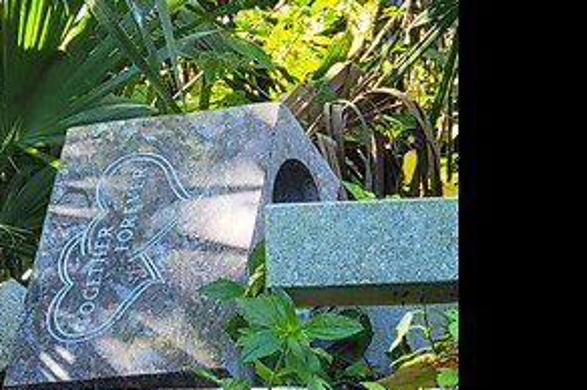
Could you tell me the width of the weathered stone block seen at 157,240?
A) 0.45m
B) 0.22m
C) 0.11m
A)
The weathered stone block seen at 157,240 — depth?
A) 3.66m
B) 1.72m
A)
